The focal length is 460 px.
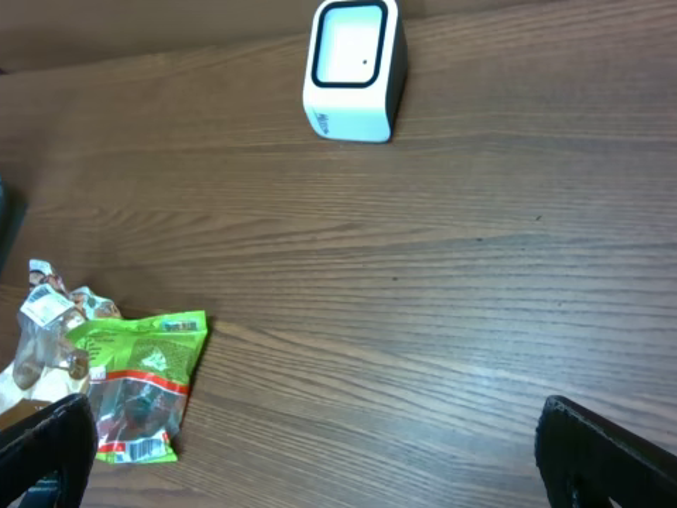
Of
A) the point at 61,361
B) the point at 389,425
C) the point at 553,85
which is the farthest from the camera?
the point at 61,361

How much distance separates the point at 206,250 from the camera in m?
0.519

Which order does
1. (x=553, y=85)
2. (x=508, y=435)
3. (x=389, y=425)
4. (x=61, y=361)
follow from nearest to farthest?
(x=508, y=435), (x=389, y=425), (x=553, y=85), (x=61, y=361)

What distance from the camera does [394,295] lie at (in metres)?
0.430

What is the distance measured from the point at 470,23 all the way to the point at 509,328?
13.01 inches

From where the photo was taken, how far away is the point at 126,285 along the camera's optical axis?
0.543m

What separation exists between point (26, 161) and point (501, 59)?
0.701 meters

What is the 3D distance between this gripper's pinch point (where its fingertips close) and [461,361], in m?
0.322

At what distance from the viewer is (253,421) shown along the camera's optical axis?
1.430 feet

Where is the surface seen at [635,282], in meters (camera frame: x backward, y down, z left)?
(-0.370, 0.023, -0.233)

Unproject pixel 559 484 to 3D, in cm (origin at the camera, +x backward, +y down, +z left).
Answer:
(-8.9, 4.4, -4.2)

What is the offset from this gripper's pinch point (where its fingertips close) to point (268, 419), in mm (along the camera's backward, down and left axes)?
(-337, 123, 61)

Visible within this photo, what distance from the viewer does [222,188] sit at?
54.1 cm

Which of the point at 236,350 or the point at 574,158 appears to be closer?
the point at 574,158

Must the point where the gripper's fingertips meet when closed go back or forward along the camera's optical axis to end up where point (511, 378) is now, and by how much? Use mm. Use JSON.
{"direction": "forward", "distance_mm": 282}

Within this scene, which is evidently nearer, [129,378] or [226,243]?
[129,378]

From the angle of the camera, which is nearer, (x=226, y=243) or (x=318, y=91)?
(x=318, y=91)

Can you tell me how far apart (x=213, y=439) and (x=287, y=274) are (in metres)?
0.178

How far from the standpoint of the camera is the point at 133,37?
26.39 inches

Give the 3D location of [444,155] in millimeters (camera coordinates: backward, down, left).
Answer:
(-459, -97, -105)

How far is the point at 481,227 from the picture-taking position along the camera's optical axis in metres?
0.424

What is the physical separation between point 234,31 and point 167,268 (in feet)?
1.098

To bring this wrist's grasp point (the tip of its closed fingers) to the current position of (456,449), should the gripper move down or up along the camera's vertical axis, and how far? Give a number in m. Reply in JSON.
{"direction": "down", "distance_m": 0.123}

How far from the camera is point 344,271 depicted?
0.454m

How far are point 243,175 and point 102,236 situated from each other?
21.5 centimetres

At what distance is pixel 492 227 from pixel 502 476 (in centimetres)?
20.4

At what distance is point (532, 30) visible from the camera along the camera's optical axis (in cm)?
47.2
